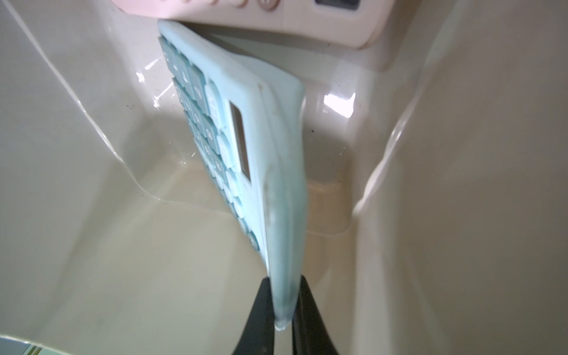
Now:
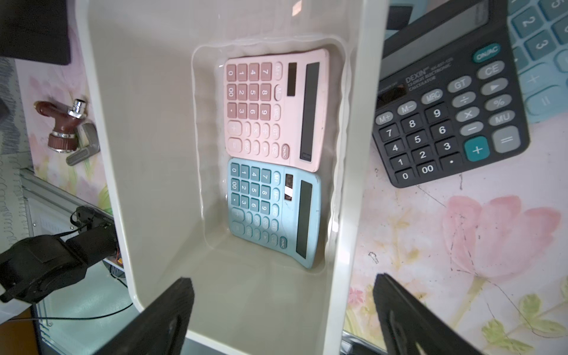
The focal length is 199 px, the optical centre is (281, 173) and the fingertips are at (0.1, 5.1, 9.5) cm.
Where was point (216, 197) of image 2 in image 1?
[139, 113]
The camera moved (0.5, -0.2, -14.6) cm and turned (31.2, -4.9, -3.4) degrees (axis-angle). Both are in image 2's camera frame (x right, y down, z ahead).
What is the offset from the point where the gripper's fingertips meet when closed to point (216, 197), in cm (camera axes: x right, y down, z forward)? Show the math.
Match in image 1: (139, 113)
Lens distortion: small
Corrected for the turn = (139, 113) rotated by (-31.2, 4.9, 3.4) degrees = (166, 217)
Parallax in x = 166 − 216 = -50 px
Pixels from centre = 166 − 281 = -115 px
Depth = (focal length × move right − pixels from centre × move ahead) / parallax = (199 × 0.5 − (-115) × (-14.6)) / (-50) = (99.5 − 1679) / (-50) = -1579.5 / (-50) = 31.6 cm
Right of the camera ≈ -10.2 cm
Down from the camera ≈ 3.5 cm
From the fingertips = (right, down, depth) − fingertips = (-10.2, 3.5, 31.6) − (0.1, 5.1, 9.5) = (-10.3, -1.6, 22.1) cm
If I closed now, would that point be between the fingertips? no
